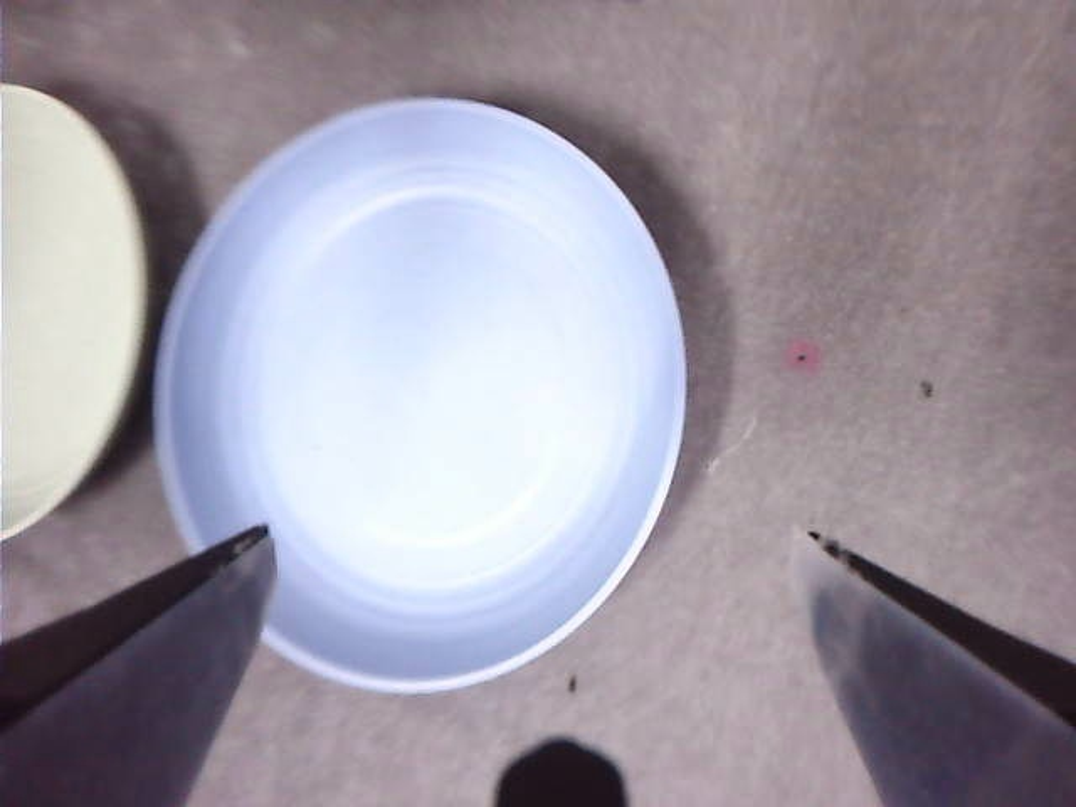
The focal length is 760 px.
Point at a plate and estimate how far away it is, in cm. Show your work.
Pixel: (421, 362)
Endpoints: (247, 180), (599, 602)
Apparent span = sqrt((599 - 247)**2 + (602 - 180)**2) = 550 px
Real span ~ 20.0 cm
Depth = focal length * real span / apparent span = 760 * 20.0 / 550 = 27.6 cm
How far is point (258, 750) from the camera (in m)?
0.301
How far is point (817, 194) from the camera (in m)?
0.246
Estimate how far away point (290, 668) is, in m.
0.298
